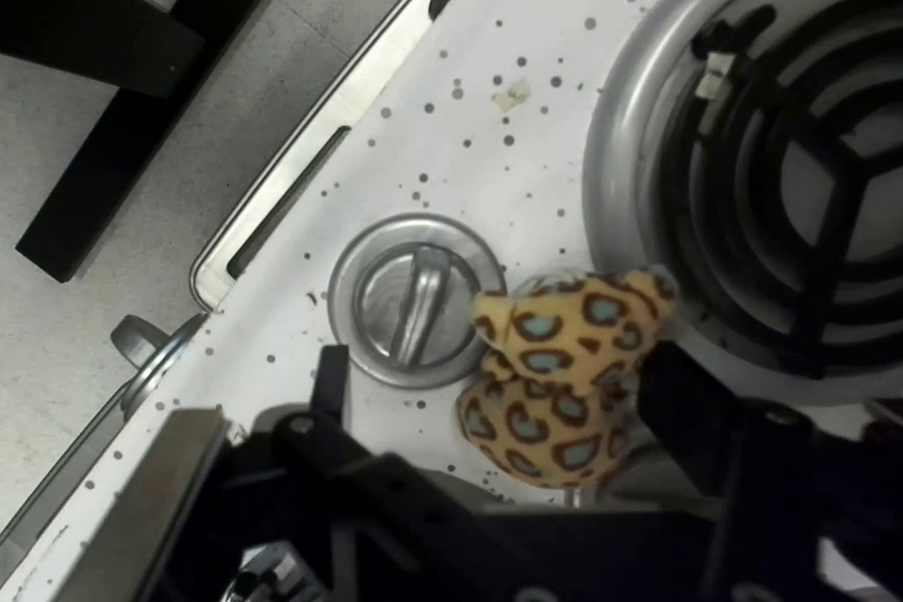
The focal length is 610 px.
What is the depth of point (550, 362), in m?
0.150
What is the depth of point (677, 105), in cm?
16.4
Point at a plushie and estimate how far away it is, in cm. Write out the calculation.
Position in the image: (555, 385)
Opposite edges: (516, 478), (585, 275)
Span in the image = √((585 - 516)² + (478 - 275)²) = 214 px
Real span ≈ 5.7 cm
Distance = focal length · real span / span in the image = 610 · 5.7 / 214 = 16.2 cm
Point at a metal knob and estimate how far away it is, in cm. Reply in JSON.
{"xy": [416, 301], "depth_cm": 18.3}
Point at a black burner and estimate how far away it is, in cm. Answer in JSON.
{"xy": [806, 184], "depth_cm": 16.7}
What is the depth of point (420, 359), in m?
0.188
